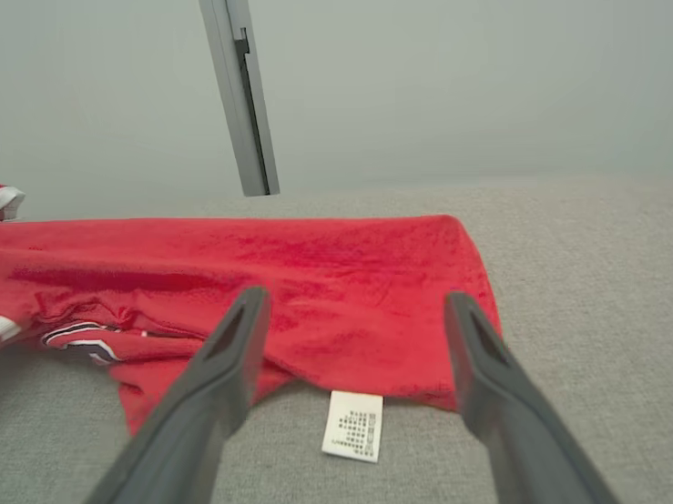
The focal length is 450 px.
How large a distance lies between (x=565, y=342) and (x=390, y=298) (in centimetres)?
10.0

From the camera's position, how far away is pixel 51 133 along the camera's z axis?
0.755 m

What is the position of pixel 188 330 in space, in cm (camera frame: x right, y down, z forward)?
(-7.1, 3.8, 21.9)

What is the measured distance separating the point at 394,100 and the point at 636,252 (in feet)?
1.559

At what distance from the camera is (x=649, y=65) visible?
2.123 ft

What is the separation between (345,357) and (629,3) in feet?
2.267

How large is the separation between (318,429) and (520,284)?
16.2 cm

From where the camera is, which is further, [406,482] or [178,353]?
[178,353]

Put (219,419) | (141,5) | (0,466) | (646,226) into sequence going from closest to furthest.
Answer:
(219,419)
(0,466)
(646,226)
(141,5)

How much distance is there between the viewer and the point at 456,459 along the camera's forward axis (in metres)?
0.186

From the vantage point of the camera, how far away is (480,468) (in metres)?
0.181

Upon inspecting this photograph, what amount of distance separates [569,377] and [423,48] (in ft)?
1.878

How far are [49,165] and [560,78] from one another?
2.747ft

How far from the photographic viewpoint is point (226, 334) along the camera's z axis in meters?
0.091

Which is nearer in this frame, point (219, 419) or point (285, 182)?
point (219, 419)

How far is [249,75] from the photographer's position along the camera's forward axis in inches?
27.66

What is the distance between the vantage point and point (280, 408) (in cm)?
21.6

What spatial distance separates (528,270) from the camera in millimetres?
296

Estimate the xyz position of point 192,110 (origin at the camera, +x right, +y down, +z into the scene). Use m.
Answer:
(-0.224, -0.222, 0.726)

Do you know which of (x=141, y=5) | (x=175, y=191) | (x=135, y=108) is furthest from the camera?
(x=175, y=191)

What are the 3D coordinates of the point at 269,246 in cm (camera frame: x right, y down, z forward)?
(-4.1, -0.3, 27.7)

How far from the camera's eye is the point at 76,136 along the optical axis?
2.478ft

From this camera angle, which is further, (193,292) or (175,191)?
(175,191)
